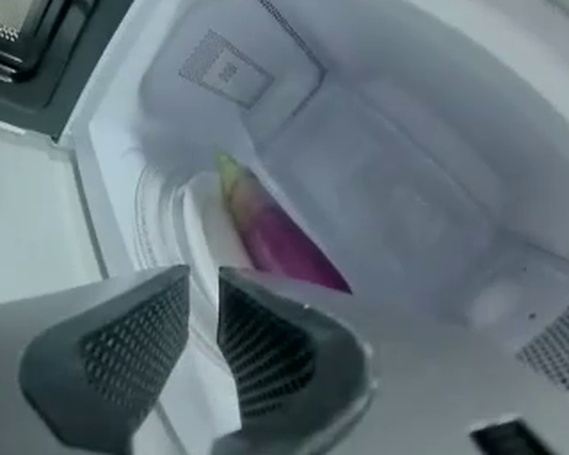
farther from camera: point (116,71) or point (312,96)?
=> point (312,96)
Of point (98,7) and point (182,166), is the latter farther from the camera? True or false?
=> True
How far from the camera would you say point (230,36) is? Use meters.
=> 0.203
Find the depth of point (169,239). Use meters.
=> 0.182
